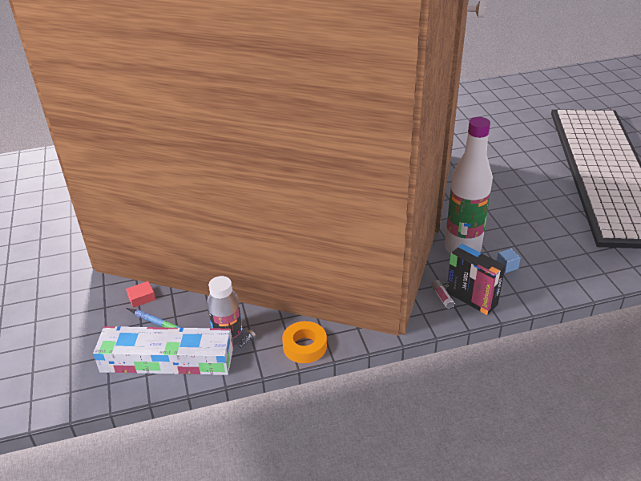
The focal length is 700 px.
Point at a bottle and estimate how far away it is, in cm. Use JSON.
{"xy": [224, 308], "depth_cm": 94.1}
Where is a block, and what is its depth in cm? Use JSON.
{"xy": [140, 294], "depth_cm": 104.9}
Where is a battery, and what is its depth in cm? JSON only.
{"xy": [442, 294], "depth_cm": 103.9}
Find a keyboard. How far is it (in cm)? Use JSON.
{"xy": [603, 174], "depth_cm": 126.2}
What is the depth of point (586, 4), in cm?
367.2
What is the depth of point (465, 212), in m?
1.06
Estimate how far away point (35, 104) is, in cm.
297.3
